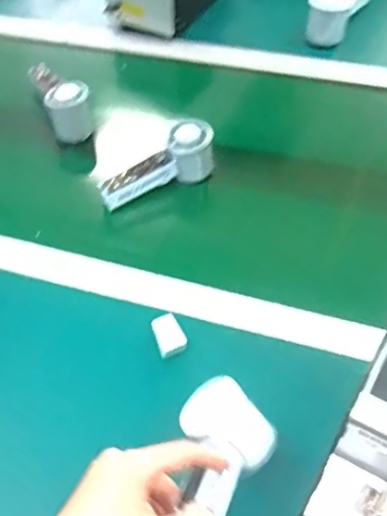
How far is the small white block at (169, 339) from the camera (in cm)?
63.9
